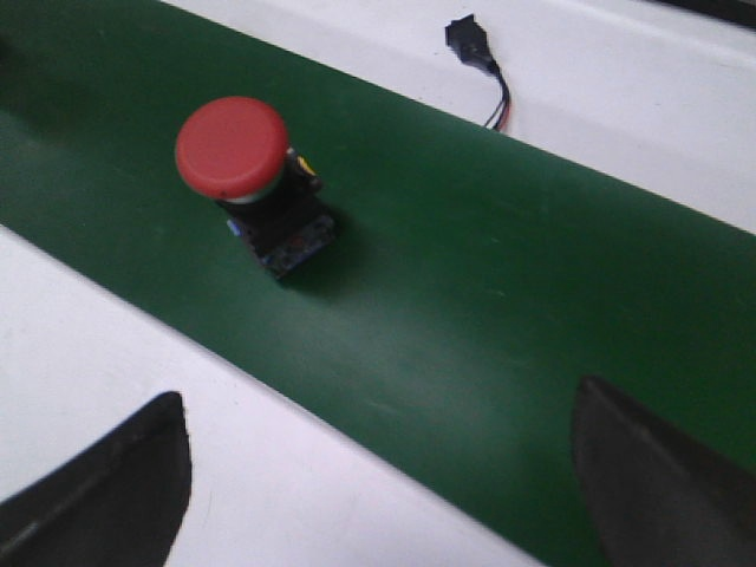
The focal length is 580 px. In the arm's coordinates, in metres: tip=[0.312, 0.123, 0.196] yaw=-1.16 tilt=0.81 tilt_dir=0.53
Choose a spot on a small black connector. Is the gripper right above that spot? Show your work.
Small black connector: pixel (466, 36)
Where the gripper would land: (422, 482)
Gap right in the picture ≈ 0.039 m
Gap up in the picture ≈ 0.261 m
Picture right, in the arm's axes = (cos(yaw), sin(yaw)) = (cos(-1.16), sin(-1.16)) = (0.399, -0.917)
Picture up, in the arm's axes = (-sin(yaw), cos(yaw)) = (0.917, 0.399)
Move = gap right × picture right + gap up × picture up = 0.039 × (0.399, -0.917) + 0.261 × (0.917, 0.399) = (0.255, 0.068) m
Goal = tip + move = (0.312, 0.123) + (0.255, 0.068) = (0.567, 0.191) m
Distance to move = √(0.255² + 0.068²) = 0.264 m
Lined up (within 0.02 m)? 0.264 ≥ 0.02, so no
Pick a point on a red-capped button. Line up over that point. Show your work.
Red-capped button: pixel (232, 144)
Where the gripper would land: (422, 482)
Gap right in the picture ≈ -0.048 m
Gap up in the picture ≈ 0.094 m
Picture right, in the arm's axes = (cos(yaw), sin(yaw)) = (cos(-1.16), sin(-1.16)) = (0.399, -0.917)
Picture up, in the arm's axes = (-sin(yaw), cos(yaw)) = (0.917, 0.399)
Move = gap right × picture right + gap up × picture up = -0.048 × (0.399, -0.917) + 0.094 × (0.917, 0.399) = (0.067, 0.082) m
Goal = tip + move = (0.312, 0.123) + (0.067, 0.082) = (0.379, 0.205) m
Distance to move = √(0.067² + 0.082²) = 0.106 m
Already lined up (within 0.02 m)? 0.106 ≥ 0.02, so no
